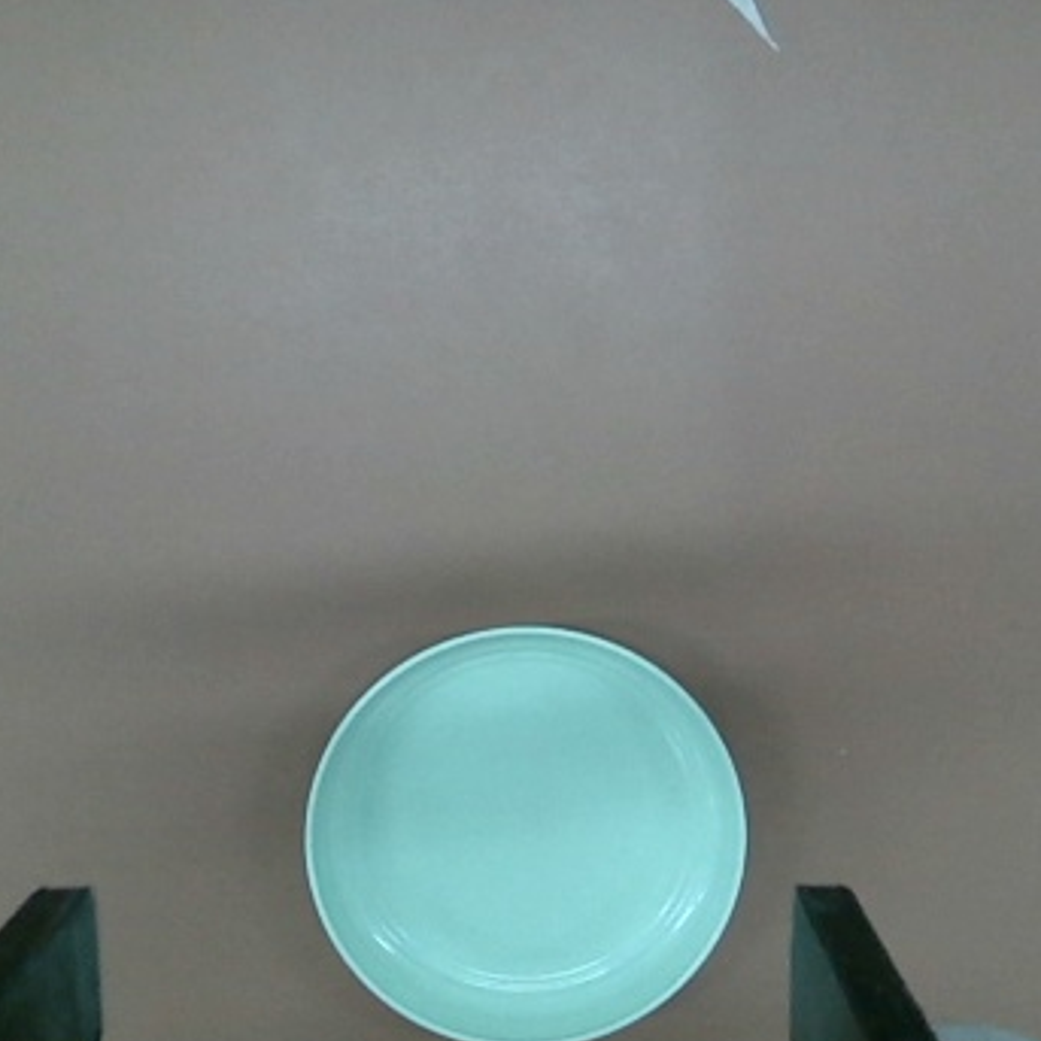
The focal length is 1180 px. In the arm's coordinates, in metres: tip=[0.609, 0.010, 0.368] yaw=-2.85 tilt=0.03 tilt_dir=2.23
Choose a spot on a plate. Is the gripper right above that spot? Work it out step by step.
Plate: pixel (523, 827)
Spot straight below the gripper: (491, 510)
Offset right in the picture ≈ 0.012 m
Offset up in the picture ≈ -0.148 m
Picture right, in the arm's axes = (cos(yaw), sin(yaw)) = (cos(-2.85), sin(-2.85)) = (-0.958, -0.287)
Picture up, in the arm's axes = (-sin(yaw), cos(yaw)) = (0.287, -0.958)
Move = offset right × picture right + offset up × picture up = 0.012 × (-0.958, -0.287) + (-0.148) × (0.287, -0.958) = (-0.054, 0.138) m
New position = tip + move = (0.609, 0.010) + (-0.054, 0.138) = (0.555, 0.148) m
Distance to move = √((-0.054)² + 0.138²) = 0.148 m
Lined up (within 0.02 m)? 0.148 ≥ 0.02, so no
